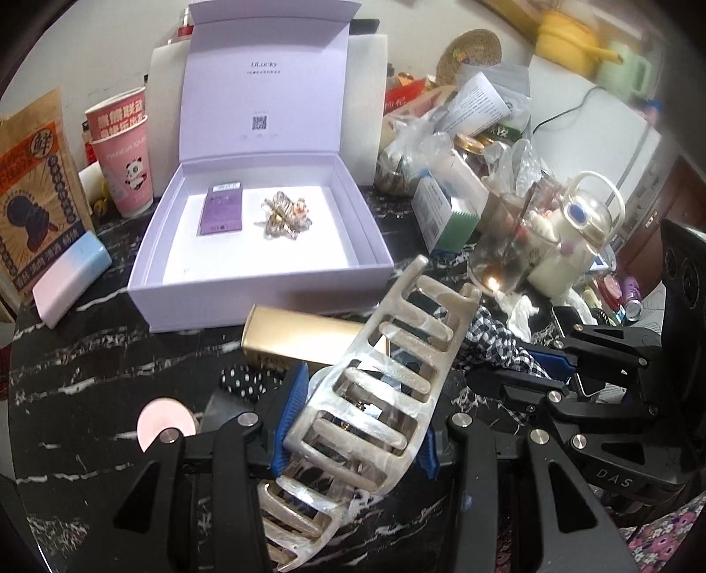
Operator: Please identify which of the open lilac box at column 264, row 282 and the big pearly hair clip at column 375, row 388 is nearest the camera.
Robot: The big pearly hair clip
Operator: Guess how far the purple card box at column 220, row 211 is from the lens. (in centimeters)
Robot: 28.8 cm
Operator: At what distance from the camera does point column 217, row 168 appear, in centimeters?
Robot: 30.6 cm
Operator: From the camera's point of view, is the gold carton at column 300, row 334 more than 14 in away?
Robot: No
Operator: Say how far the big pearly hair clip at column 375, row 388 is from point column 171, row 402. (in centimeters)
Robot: 16.5 cm
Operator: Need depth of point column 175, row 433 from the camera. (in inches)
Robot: 2.5 in
